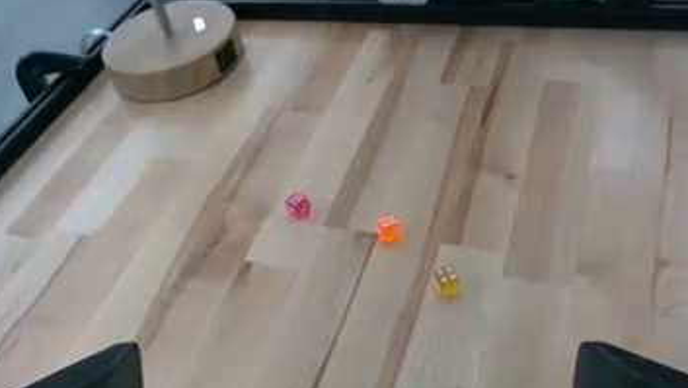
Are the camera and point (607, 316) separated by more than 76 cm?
no

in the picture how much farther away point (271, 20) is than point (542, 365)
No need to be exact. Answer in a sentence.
From the camera, point (271, 20) is more distant than point (542, 365) by 34 cm.

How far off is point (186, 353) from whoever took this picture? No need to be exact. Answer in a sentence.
By my estimate, point (186, 353) is 40 cm from the camera.

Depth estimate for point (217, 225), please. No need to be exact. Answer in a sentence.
The depth of point (217, 225) is 48 cm.

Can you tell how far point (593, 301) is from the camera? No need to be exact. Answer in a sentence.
Point (593, 301) has a depth from the camera of 39 cm.

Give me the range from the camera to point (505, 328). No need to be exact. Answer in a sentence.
Point (505, 328) appears at a camera distance of 38 cm.

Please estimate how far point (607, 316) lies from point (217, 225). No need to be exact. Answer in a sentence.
From point (607, 316) to point (217, 225) it is 28 cm.

